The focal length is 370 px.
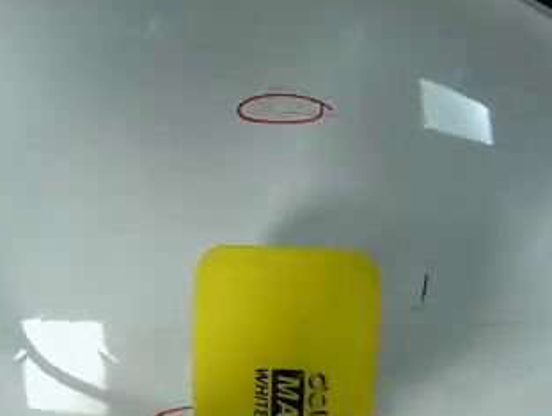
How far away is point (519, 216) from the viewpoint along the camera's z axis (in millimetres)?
188

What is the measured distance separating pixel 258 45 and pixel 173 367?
0.163m

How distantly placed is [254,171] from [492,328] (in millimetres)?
152

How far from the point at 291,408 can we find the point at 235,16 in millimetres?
187

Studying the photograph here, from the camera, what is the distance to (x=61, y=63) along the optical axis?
17.1cm

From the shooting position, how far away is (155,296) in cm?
15.8

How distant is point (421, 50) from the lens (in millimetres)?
195

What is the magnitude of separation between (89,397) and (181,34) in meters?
0.187

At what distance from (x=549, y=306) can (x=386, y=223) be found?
0.126 meters

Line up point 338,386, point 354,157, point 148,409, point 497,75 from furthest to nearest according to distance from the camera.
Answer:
point 497,75 > point 354,157 > point 148,409 > point 338,386

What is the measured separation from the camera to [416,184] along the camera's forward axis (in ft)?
0.594

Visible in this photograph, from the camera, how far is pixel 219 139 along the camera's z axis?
173mm

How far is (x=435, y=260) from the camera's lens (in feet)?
0.578

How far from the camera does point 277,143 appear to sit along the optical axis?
6.91 inches

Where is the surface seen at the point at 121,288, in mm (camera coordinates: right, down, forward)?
(-70, 34, 157)

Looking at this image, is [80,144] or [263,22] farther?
[263,22]

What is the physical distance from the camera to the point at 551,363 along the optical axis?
17.8cm

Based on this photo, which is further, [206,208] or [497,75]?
[497,75]

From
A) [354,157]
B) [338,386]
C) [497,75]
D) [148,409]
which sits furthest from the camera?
[497,75]

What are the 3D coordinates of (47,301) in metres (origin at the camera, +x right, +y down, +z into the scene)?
(-0.110, 0.038, 0.151)

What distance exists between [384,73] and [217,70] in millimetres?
86

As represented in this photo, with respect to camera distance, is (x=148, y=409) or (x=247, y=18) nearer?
(x=148, y=409)

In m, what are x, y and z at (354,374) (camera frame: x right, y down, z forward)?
(0.020, 0.040, 0.084)
